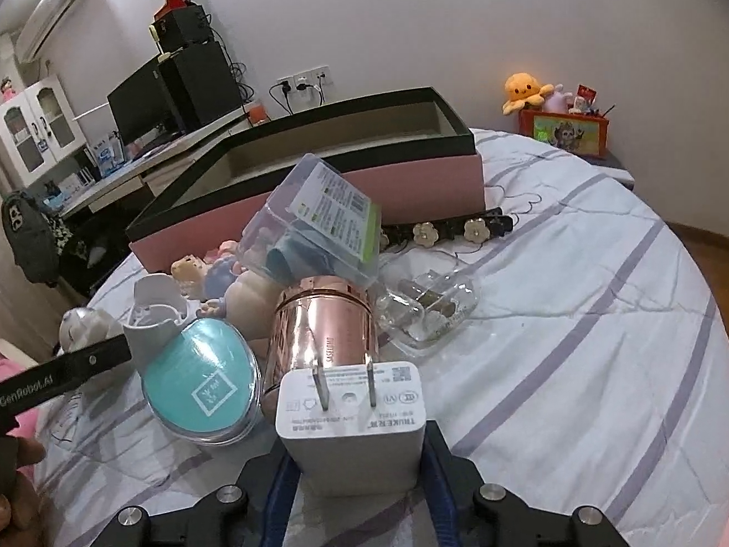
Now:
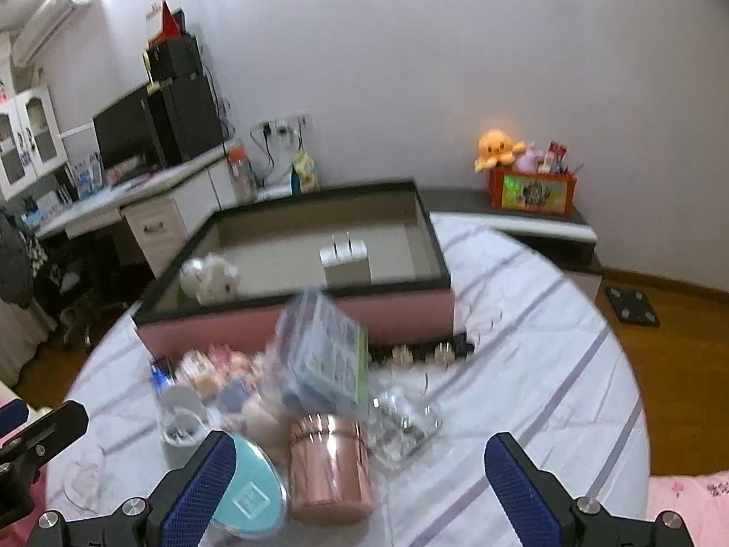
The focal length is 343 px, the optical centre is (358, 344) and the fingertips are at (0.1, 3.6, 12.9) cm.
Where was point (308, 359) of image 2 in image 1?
[297, 207]
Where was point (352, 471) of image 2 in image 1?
[346, 340]
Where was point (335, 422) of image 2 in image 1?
[330, 284]
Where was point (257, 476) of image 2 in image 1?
[225, 362]
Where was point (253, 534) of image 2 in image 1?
[211, 436]
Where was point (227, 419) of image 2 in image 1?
[206, 304]
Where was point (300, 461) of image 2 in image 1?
[280, 335]
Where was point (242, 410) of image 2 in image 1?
[224, 294]
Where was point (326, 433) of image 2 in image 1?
[315, 294]
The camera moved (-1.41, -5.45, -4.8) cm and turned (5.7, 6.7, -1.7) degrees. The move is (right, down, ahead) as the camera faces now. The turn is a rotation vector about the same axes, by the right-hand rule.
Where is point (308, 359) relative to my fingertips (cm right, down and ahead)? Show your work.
In image 1: (297, 207)
Lens distortion: small
With the camera's turn undone = (297, 207) rotated by (-5.7, -6.7, 1.7) degrees = (261, 240)
Shift in y = 240 - 359 = -119 px
Pixels from centre = 240 - 344 = -104 px
Depth = (focal length * move down - pixels from centre * move ahead) / shift = (343 * (-5.45) - (-104) * (-4.8)) / (-119) = (-1869.35 - 499.2) / (-119) = -2368.55 / (-119) = 19.9 cm
Right of the camera = (x - centre x) * depth / focal length = (308 - 358) * 19.9 / 343 = -2.9 cm
Down from the camera = (y - centre y) * depth / focal length = (359 - 344) * 19.9 / 343 = 0.9 cm
From the fingertips = (right, down, depth) - fingertips = (-2.9, 0.9, 19.9) - (0.1, 3.6, 12.9) = (-3.0, -2.7, 7.0) cm
Between the fingers? no
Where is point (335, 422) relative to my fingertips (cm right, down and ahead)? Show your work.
In image 1: (330, 284)
Lens distortion: small
With the camera's turn undone = (330, 284) rotated by (-5.7, -6.7, 1.7) degrees = (291, 317)
Shift in y = 317 - 422 = -105 px
Pixels from centre = 317 - 344 = -27 px
Depth = (focal length * move down - pixels from centre * move ahead) / shift = (343 * (-5.45) - (-27) * (-4.8)) / (-105) = (-1869.35 - 129.6) / (-105) = -1998.95 / (-105) = 19.0 cm
Right of the camera = (x - centre x) * depth / focal length = (335 - 358) * 19.0 / 343 = -1.3 cm
Down from the camera = (y - centre y) * depth / focal length = (422 - 344) * 19.0 / 343 = 4.3 cm
From the fingertips = (right, down, depth) - fingertips = (-1.3, 4.3, 19.0) - (0.1, 3.6, 12.9) = (-1.4, 0.7, 6.1) cm
Between the fingers? no
